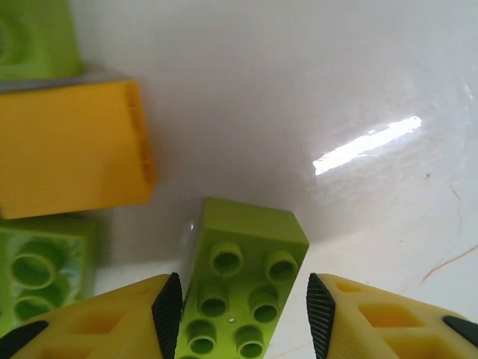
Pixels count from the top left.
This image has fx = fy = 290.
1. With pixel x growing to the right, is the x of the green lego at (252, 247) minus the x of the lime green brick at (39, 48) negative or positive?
positive
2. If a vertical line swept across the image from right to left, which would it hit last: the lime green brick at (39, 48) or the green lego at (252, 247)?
the lime green brick
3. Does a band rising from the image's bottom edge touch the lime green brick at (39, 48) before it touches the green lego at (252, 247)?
no
